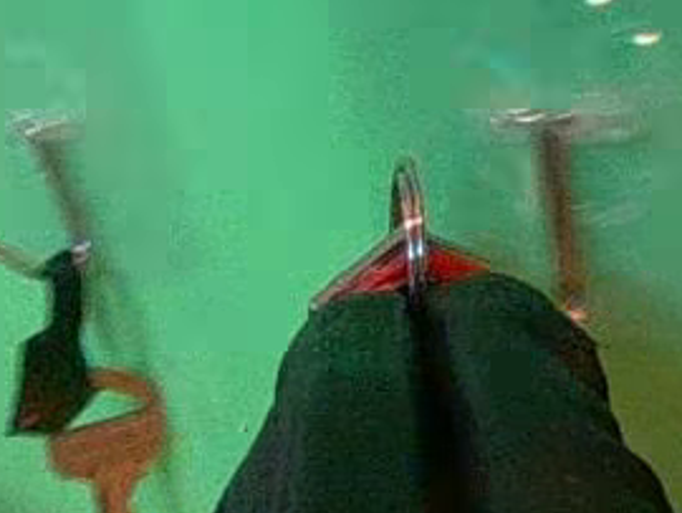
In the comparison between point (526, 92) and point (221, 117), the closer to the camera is point (526, 92).
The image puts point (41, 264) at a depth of 18.8 cm.
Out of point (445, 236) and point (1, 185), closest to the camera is point (445, 236).
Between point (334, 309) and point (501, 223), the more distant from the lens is point (501, 223).
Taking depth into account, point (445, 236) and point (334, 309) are 3.6 cm apart.
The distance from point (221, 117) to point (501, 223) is 4.6 cm.
